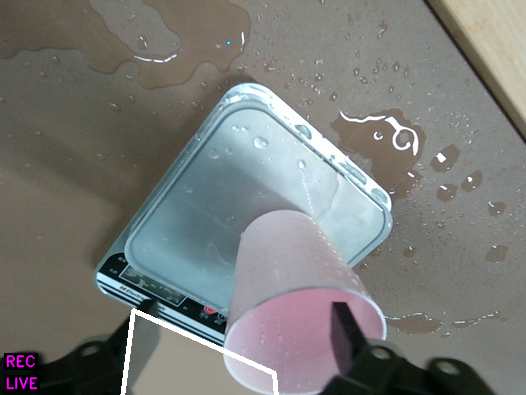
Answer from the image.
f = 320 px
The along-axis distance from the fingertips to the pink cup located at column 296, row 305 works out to 0.8 inches.
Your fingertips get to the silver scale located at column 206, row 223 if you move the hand 1.1 inches left, 1.7 inches up and 2.0 inches forward.
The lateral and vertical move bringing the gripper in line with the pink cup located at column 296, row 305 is 1.1 inches right and 0.0 inches up.
